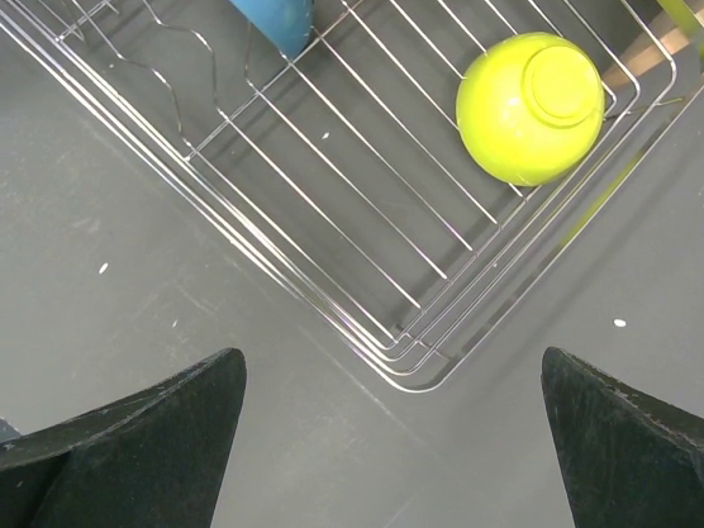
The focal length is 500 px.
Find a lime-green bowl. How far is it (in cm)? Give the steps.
Pixel: (529, 103)
Edges: (470, 151), (592, 63)
Size in pixels = sqrt((592 - 470)**2 + (151 - 63)**2) = 150 px
Actual size ~ 9.9 cm
Depth = focal length * actual size / size in pixels = 500 * 9.9 / 150 = 33.0 cm
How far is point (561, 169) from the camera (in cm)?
35.8
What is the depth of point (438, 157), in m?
0.397
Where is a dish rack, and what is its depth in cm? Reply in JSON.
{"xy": [322, 157], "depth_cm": 37.7}
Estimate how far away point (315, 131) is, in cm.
37.7
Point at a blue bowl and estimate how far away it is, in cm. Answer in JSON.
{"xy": [276, 8], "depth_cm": 28.6}
